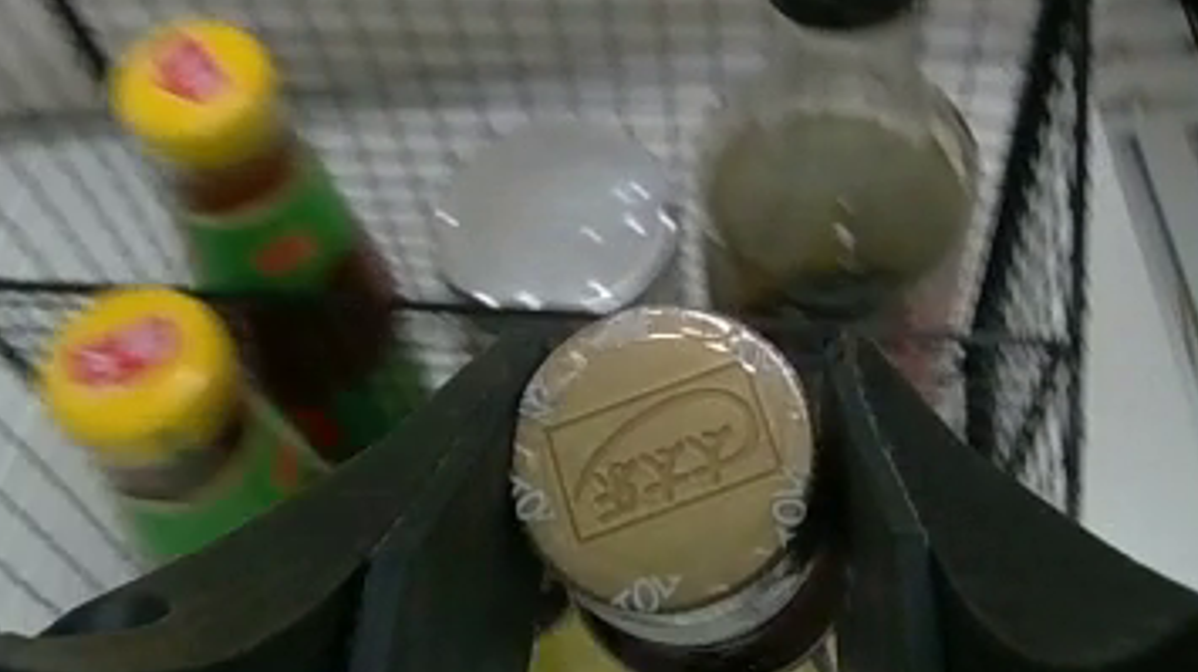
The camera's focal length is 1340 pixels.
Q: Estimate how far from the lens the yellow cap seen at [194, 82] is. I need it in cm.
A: 28 centimeters
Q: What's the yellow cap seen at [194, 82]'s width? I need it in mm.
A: 34 millimeters
